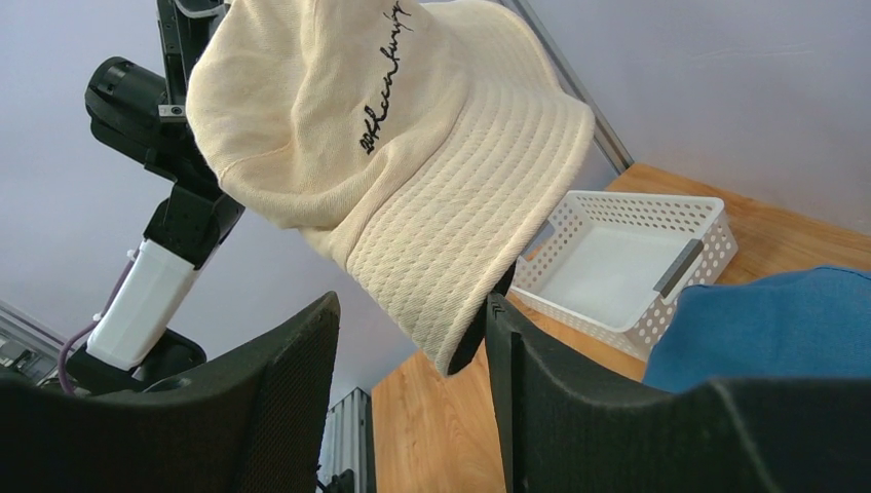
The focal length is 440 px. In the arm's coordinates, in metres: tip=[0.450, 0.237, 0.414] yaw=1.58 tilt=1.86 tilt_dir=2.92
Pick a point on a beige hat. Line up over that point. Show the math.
Beige hat: pixel (391, 130)
Going straight down, the gripper lands at: (413, 301)
Gap right in the image ≈ 0.023 m (measured parallel to the ground, though from here the point appears left of the landing spot)
Gap up in the image ≈ 0.040 m
Image right, in the arm's axes = (cos(yaw), sin(yaw)) = (cos(1.58), sin(1.58)) = (-0.009, 1.000)
Image up, in the arm's axes = (-sin(yaw), cos(yaw)) = (-1.000, -0.009)
Move = gap right × image right + gap up × image up = 0.023 × (-0.009, 1.000) + 0.040 × (-1.000, -0.009) = (-0.040, 0.023) m
New position = tip + move = (0.450, 0.237) + (-0.040, 0.023) = (0.410, 0.260) m
Length of the move = √((-0.040)² + 0.023²) = 0.046 m
Already lined up (within 0.02 m)? 0.046 ≥ 0.02, so no
